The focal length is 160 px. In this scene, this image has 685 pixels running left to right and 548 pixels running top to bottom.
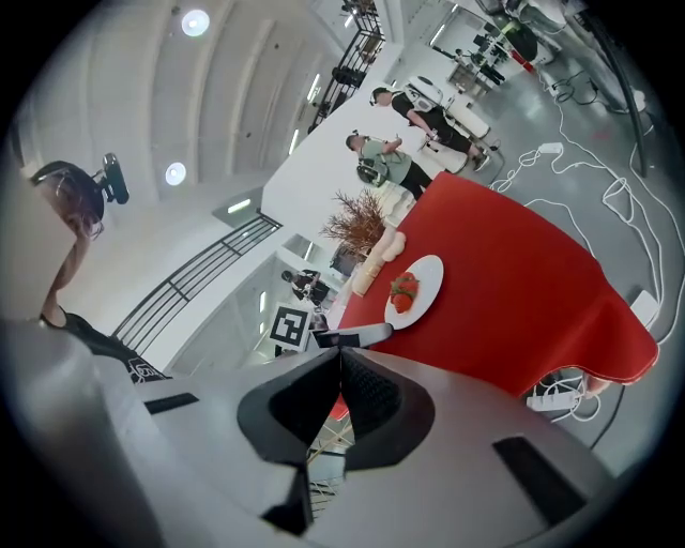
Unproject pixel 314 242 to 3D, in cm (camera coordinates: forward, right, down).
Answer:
(407.9, -73.4, -75.3)

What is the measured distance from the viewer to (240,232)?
12.192ft

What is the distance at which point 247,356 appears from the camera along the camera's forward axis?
15.448 feet

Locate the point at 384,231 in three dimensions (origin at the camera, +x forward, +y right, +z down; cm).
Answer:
(47.5, 12.8, -12.2)

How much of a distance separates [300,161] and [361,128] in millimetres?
1451

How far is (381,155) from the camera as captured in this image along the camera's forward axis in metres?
1.804

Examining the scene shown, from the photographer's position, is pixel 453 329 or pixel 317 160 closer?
pixel 453 329

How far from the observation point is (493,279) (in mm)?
134

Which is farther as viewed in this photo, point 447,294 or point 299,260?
point 299,260

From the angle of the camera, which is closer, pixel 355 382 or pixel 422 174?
pixel 355 382

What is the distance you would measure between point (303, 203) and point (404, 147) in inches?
95.75

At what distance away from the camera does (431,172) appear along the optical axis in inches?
92.64

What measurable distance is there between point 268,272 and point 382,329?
14.264ft

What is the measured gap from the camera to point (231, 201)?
13.630 ft

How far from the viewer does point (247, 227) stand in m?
3.900

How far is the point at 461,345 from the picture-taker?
0.134 meters

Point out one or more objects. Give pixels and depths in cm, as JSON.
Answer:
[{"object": "plate", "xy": [429, 276], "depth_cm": 25.1}]

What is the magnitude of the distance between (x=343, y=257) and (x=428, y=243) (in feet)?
9.878
